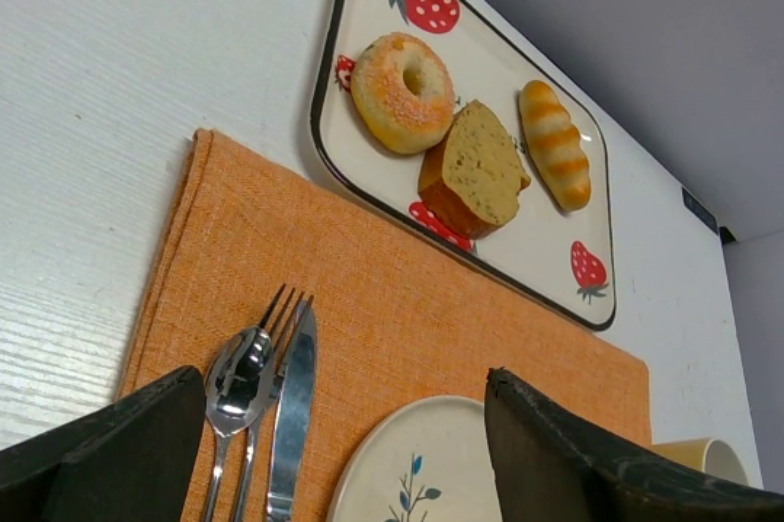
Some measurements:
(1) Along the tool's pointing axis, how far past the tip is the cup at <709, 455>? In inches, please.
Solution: 3.8 in
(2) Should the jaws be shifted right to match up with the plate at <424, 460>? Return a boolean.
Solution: True
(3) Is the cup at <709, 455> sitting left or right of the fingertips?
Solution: Right
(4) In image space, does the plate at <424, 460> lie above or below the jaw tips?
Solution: Below
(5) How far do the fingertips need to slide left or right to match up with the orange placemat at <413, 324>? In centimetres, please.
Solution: 3.8 cm to the right
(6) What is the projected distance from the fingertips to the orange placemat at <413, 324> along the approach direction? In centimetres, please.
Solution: 15.6 cm
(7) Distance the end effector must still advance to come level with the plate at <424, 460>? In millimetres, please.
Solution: 74 mm
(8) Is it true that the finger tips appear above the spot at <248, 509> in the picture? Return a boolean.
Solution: True
